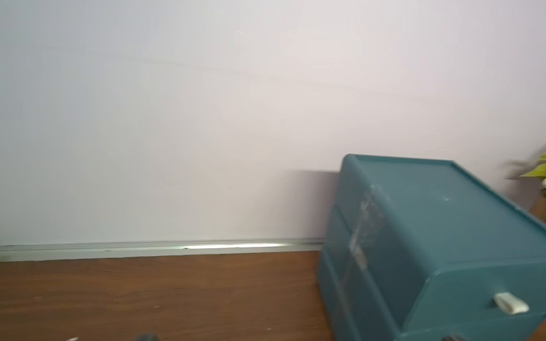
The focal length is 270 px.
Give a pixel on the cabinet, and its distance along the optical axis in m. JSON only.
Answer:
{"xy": [440, 259], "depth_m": 0.195}

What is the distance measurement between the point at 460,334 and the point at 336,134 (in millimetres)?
309

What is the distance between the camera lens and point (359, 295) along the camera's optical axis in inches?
11.36

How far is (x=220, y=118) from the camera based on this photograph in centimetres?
42.9

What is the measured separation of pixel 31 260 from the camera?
1.464 feet

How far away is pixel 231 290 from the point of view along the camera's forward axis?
419 mm

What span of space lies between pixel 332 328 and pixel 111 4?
481mm

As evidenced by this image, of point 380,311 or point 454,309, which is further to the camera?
point 380,311

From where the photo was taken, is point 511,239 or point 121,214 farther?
point 121,214

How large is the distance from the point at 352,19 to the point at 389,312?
1.162ft

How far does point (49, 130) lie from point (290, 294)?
0.41m

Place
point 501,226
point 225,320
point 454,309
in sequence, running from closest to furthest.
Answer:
point 454,309
point 501,226
point 225,320

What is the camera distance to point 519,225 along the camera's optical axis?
24.9cm

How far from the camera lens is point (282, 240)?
0.54 metres

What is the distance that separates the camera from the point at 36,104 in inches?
15.91

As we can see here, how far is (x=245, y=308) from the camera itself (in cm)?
39.6

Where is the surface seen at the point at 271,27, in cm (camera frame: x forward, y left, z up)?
(37.8, -0.1, 18.2)

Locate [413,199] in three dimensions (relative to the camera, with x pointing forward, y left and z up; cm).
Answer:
(27.2, -15.2, -3.0)
